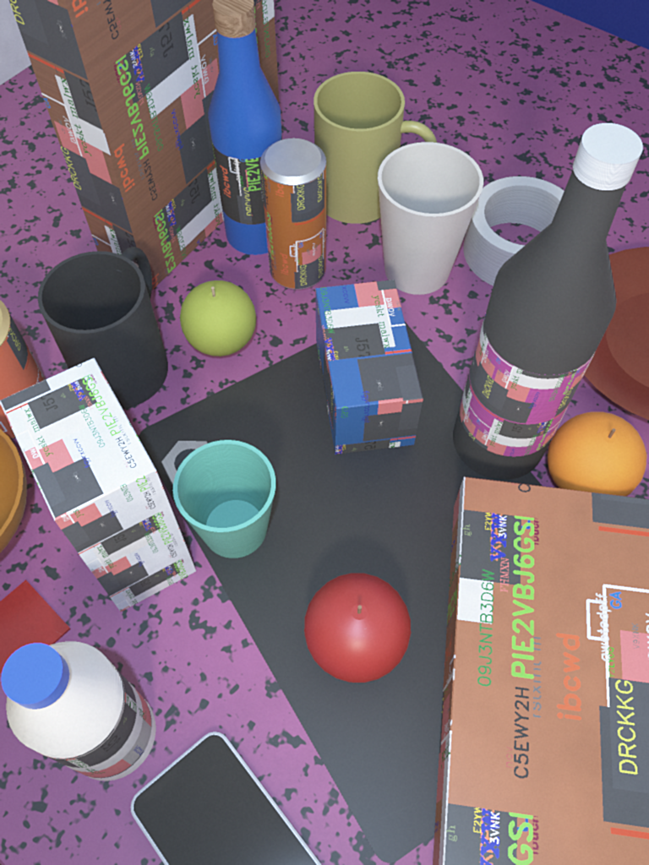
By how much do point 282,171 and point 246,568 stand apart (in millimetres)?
312

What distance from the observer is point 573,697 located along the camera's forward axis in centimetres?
50.5

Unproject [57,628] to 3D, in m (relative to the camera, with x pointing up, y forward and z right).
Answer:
(-0.142, 0.579, -0.194)

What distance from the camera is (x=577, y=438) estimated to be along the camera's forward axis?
592 mm

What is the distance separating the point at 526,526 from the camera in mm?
564

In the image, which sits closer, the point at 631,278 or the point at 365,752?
the point at 365,752

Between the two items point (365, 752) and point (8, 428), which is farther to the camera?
point (8, 428)

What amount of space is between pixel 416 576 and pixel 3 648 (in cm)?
30.4

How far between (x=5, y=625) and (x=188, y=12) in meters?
0.474

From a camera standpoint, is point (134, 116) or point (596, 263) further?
point (134, 116)

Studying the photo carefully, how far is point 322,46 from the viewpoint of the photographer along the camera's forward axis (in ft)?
3.033

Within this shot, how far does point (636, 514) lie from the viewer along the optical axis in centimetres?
56.9

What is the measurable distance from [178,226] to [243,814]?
0.490 meters

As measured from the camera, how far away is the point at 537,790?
478mm

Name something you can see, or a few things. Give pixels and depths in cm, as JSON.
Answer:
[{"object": "mug", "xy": [359, 146], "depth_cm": 70.4}, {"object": "can", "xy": [295, 211], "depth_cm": 65.3}]

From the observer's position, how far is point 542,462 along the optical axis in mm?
651

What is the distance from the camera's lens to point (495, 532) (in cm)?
56.1

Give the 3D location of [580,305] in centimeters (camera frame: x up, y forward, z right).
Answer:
(7.5, 46.7, 15.0)
